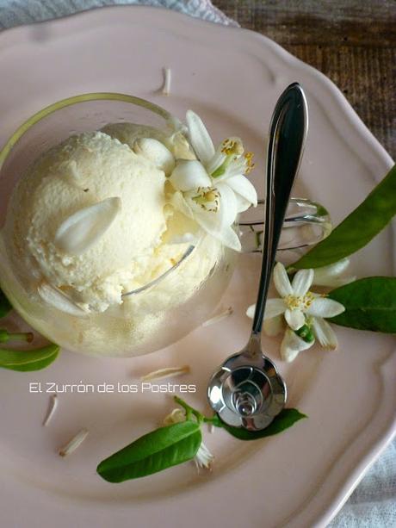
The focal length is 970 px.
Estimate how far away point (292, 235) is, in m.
0.394
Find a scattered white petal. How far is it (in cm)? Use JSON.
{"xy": [87, 226], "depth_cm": 31.3}
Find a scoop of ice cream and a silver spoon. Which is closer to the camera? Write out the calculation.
Scoop of ice cream: at (89, 211), depth ~ 31.2 cm
Silver spoon: at (249, 367), depth ~ 38.6 cm
Depths: 31.2 < 38.6
Answer: scoop of ice cream
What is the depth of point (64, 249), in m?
0.315
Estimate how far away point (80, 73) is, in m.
0.424
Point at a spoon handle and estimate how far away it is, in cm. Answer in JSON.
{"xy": [281, 181], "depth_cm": 36.7}
